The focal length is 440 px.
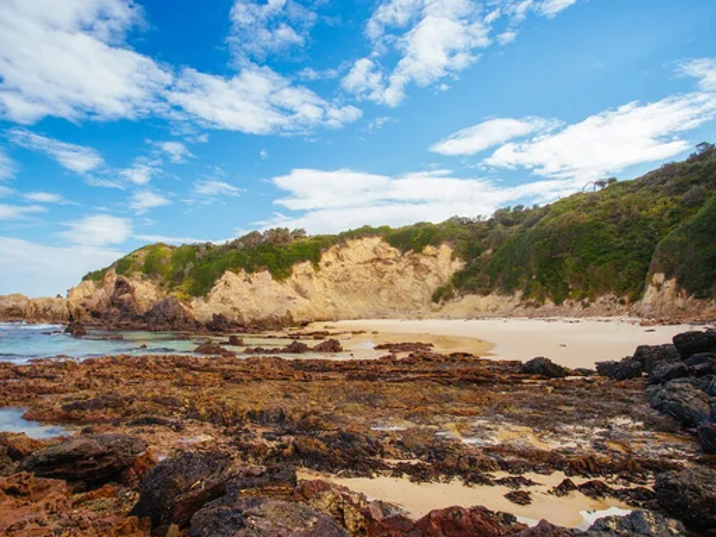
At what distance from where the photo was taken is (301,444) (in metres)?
6.66

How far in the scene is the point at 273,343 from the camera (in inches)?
1100

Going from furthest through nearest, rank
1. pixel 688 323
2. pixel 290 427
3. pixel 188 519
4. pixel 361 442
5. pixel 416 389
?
pixel 688 323 > pixel 416 389 > pixel 290 427 > pixel 361 442 > pixel 188 519

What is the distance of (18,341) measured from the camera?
26.9m

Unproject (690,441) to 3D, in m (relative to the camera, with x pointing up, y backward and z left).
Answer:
(-2.70, -6.98, -5.17)

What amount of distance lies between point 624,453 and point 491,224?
52994mm

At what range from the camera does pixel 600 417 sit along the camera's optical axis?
8473 mm

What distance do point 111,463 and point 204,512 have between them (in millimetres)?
2326

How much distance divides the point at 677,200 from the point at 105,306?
179ft

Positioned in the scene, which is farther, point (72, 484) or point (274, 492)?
point (72, 484)

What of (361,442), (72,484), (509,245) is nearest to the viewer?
(72,484)

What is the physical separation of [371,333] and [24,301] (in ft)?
139

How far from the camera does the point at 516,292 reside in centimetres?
4052

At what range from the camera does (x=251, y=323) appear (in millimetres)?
42688

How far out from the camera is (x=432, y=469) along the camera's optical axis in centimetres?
582

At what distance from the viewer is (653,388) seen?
32.6 ft

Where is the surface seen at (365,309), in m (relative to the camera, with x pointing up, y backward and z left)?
(-4.76, -50.58, -0.84)

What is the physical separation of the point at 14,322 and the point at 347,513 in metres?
56.8

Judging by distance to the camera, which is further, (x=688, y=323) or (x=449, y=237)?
(x=449, y=237)

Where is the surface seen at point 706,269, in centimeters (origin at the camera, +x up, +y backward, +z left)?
(-5, -2427, -1884)

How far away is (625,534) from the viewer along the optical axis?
3.37 meters

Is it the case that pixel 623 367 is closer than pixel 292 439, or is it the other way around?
pixel 292 439

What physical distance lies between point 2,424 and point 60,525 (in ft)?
20.8
